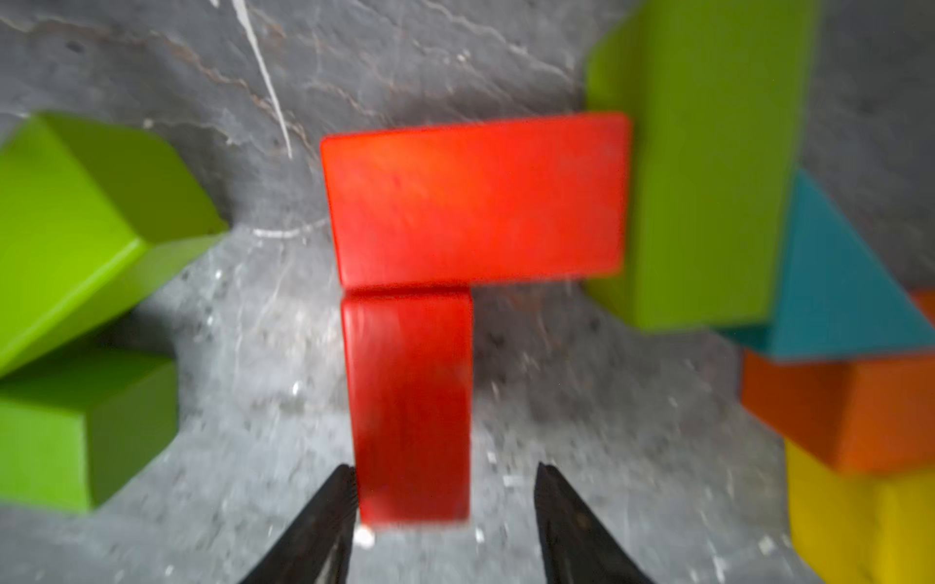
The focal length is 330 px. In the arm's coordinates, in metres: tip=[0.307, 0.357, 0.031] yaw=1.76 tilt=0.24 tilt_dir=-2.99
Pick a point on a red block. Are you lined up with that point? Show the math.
Red block: at (478, 203)
Spot straight below the gripper: (456, 479)
Offset right in the picture ≈ 0.004 m
Offset up in the picture ≈ 0.073 m
Picture right, in the arm's axes = (cos(yaw), sin(yaw)) = (cos(1.76), sin(1.76)) = (-0.188, 0.982)
Picture up, in the arm's axes = (-sin(yaw), cos(yaw)) = (-0.982, -0.188)
Move = offset right × picture right + offset up × picture up = 0.004 × (-0.188, 0.982) + 0.073 × (-0.982, -0.188) = (-0.072, -0.010) m
Goal = tip + move = (0.307, 0.357) + (-0.072, -0.010) = (0.235, 0.347) m
Distance to move = √((-0.072)² + (-0.010)²) = 0.073 m
Lined up (within 0.02 m)? 0.073 ≥ 0.02, so no
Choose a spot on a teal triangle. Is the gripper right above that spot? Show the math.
Teal triangle: at (832, 317)
Spot straight below the gripper: (456, 479)
Offset right in the picture ≈ 0.080 m
Offset up in the picture ≈ 0.051 m
Picture right, in the arm's axes = (cos(yaw), sin(yaw)) = (cos(1.76), sin(1.76)) = (-0.188, 0.982)
Picture up, in the arm's axes = (-sin(yaw), cos(yaw)) = (-0.982, -0.188)
Move = offset right × picture right + offset up × picture up = 0.080 × (-0.188, 0.982) + 0.051 × (-0.982, -0.188) = (-0.065, 0.069) m
Goal = tip + move = (0.307, 0.357) + (-0.065, 0.069) = (0.242, 0.426) m
Distance to move = √((-0.065)² + 0.069²) = 0.095 m
Lined up (within 0.02 m)? 0.095 ≥ 0.02, so no
